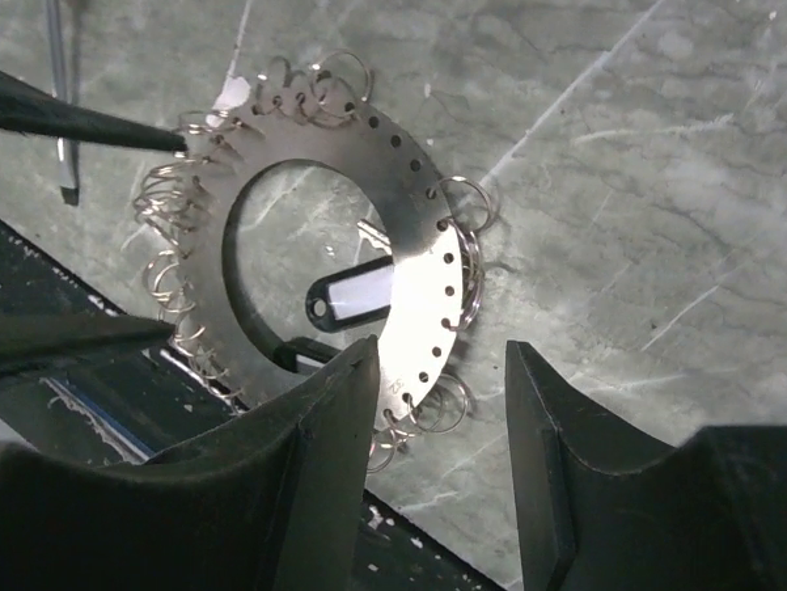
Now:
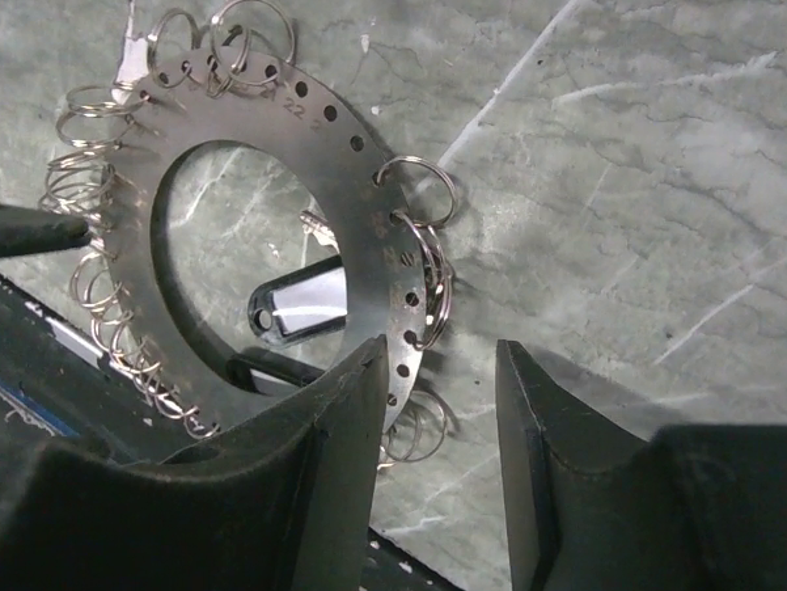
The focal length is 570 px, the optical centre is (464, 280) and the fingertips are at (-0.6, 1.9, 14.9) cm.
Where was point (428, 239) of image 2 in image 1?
[466, 244]
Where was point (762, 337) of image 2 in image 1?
[725, 328]
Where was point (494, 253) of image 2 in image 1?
[517, 258]
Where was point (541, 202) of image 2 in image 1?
[557, 218]
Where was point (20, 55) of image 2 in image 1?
[129, 85]
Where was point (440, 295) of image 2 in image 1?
[472, 291]
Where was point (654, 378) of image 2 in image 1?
[640, 362]
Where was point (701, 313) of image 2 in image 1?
[679, 308]
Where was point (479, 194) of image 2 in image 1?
[509, 210]
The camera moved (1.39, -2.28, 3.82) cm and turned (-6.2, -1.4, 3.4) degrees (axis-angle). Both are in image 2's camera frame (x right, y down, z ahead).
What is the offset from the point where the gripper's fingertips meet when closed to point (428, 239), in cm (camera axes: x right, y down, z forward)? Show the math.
In image 1: (466, 244)
Lens distortion: small
With the camera's turn undone = (466, 244) rotated by (6.2, 1.4, -3.4) degrees = (476, 181)
Parallax in y = 181 - 239 = -58 px
Pixels from centre = 181 - 280 = -99 px
Depth = (focal length × move down - pixels from centre × move ahead) / parallax = (570 × (-2.28) - (-99) × 3.82) / (-58) = (-1299.6 - (-378.18)) / (-58) = -921.42 / (-58) = 15.9 cm
Right of the camera = (x - centre x) × depth / focal length = (428 - 464) × 15.9 / 570 = -1.0 cm
Down from the camera = (y - centre y) × depth / focal length = (239 - 280) × 15.9 / 570 = -1.1 cm
From the fingertips = (right, down, depth) - fingertips = (-1.0, -1.1, 15.9) - (-0.6, 1.9, 14.9) = (-0.4, -3.0, 1.0) cm
If I closed now, would that point be between the fingertips? no
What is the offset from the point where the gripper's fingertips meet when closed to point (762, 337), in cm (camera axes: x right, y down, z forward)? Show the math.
In image 1: (725, 328)
Lens distortion: small
With the camera's turn undone = (725, 328) rotated by (6.2, 1.4, -3.4) degrees = (742, 250)
Parallax in y = 250 - 337 = -87 px
Pixels from centre = 250 - 280 = -30 px
Depth = (focal length × move down - pixels from centre × move ahead) / parallax = (570 × (-2.28) - (-30) × 3.82) / (-87) = (-1299.6 - (-114.6)) / (-87) = -1185 / (-87) = 13.6 cm
Right of the camera = (x - centre x) × depth / focal length = (762 - 464) × 13.6 / 570 = 7.1 cm
Down from the camera = (y - centre y) × depth / focal length = (337 - 280) × 13.6 / 570 = 1.4 cm
From the fingertips = (right, down, depth) - fingertips = (7.1, 1.4, 13.6) - (-0.6, 1.9, 14.9) = (7.7, -0.5, -1.3) cm
If I closed now, would that point be between the fingertips? no
